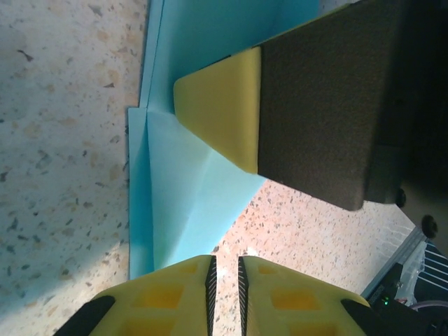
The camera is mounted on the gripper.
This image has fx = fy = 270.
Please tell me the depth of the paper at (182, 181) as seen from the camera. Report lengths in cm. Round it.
11 cm or so.
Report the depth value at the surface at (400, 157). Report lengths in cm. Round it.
Roughly 6 cm.
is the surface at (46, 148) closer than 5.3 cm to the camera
No.
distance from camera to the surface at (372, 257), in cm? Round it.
34 cm.
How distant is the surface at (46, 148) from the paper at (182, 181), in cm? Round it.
5 cm
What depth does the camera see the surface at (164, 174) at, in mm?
About 105 mm.
